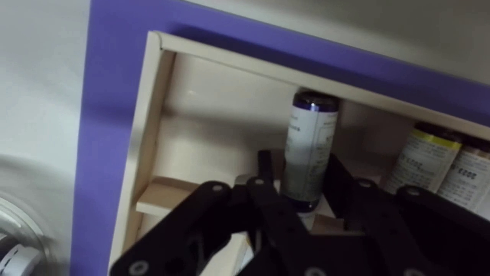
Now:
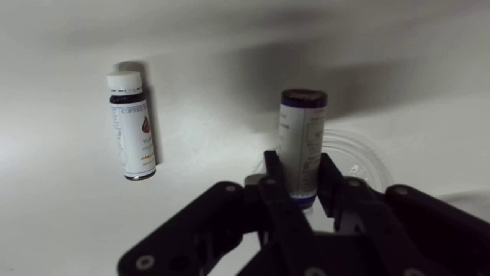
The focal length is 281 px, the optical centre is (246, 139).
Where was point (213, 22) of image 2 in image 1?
out of view
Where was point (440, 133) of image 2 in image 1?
out of view
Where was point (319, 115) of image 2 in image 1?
moved
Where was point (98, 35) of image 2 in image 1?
out of view
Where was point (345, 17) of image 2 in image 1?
out of view
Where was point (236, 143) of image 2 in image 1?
out of view
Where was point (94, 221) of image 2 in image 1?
out of view
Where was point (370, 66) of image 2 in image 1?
out of view
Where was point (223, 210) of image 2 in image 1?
on the gripper
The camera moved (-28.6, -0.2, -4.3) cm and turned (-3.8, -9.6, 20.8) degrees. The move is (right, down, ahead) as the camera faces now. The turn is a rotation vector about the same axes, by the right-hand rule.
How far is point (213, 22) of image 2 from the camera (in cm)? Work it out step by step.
Same point in image 1: out of view, so can't triangulate
Depth ≈ 18.9 cm
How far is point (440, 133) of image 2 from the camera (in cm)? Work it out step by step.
Same point in image 1: out of view, so can't triangulate
Depth ≈ 21.6 cm
